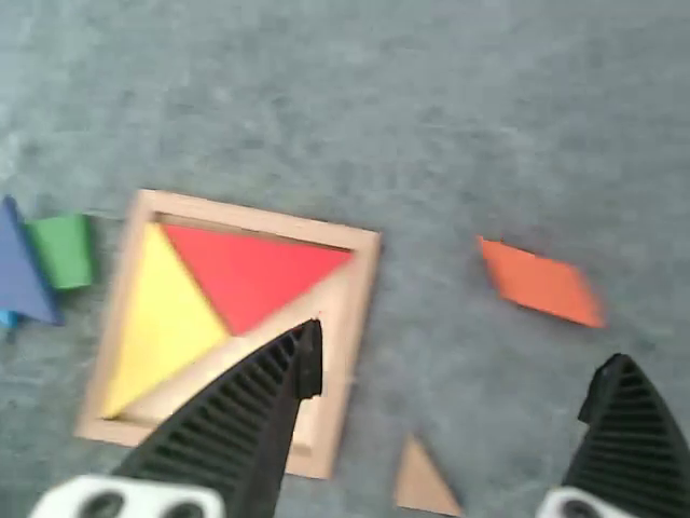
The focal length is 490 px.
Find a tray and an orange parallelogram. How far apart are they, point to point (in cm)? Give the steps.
Tray: pixel (361, 313), depth ≈ 24.8 cm
Orange parallelogram: pixel (539, 283), depth ≈ 24.7 cm
Difference across the image ≈ 9.1 cm
Depth difference = 24.8 − 24.7 = 0.1 cm
Straight-line distance = √(difference across the image² + depth difference²) = √(9.1² + 0.1²) = 9.1 cm
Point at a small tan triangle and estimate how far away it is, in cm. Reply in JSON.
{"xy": [421, 479], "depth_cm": 24.3}
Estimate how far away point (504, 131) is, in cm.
25.8
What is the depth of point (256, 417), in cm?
9.4
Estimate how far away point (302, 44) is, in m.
0.26
